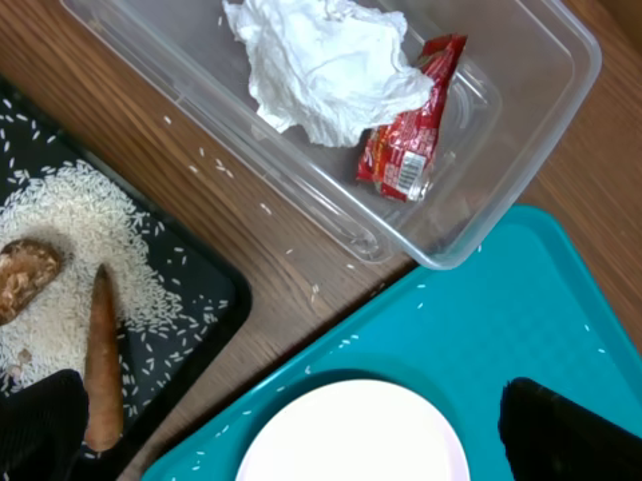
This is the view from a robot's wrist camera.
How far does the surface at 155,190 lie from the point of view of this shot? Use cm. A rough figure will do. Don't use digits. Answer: Thirty-two centimetres.
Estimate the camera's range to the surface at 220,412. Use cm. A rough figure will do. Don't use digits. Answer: Thirty-two centimetres.
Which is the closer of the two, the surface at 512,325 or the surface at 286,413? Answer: The surface at 286,413.
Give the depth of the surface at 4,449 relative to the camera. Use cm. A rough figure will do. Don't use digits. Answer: Seven centimetres.
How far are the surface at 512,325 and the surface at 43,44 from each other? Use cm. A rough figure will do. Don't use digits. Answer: Forty-three centimetres.
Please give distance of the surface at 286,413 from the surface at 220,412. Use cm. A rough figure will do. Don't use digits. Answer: Five centimetres.
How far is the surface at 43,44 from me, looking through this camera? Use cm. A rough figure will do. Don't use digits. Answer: Thirty centimetres.
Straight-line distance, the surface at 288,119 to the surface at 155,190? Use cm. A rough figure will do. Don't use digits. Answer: Eleven centimetres.
